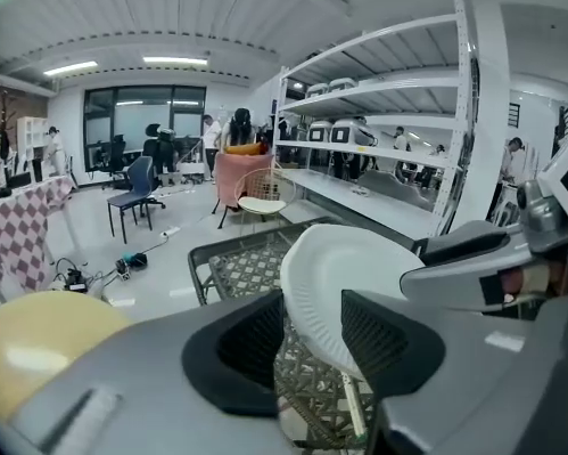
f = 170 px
**How far away from the viewer does the spot at pixel (310, 197) sit? In m, please. A rough figure will do. Number only.**
2.7

**Which is the closer of the two, the spot at pixel (352, 245) or the spot at pixel (165, 274)?**
spot at pixel (352, 245)

**What's the depth to the spot at pixel (248, 224)? In m, please. A rough figure will do. Number only.**
2.2

**I'd like the distance from the camera to the spot at pixel (159, 221). In m, please. A rough figure will do. Number only.**
2.0

**how far away is the spot at pixel (270, 116) from the camera in this shot
In m, please. A rough figure will do. Number only.**
4.6

